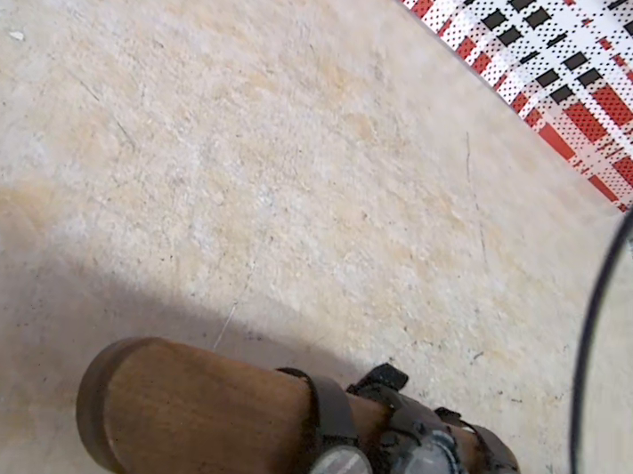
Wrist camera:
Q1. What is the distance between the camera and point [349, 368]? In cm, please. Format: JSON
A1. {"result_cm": 41.1}

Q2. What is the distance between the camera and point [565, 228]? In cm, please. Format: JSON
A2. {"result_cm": 76.3}

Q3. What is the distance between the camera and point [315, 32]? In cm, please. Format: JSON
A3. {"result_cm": 53.0}

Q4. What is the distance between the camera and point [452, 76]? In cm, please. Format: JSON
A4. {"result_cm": 69.6}

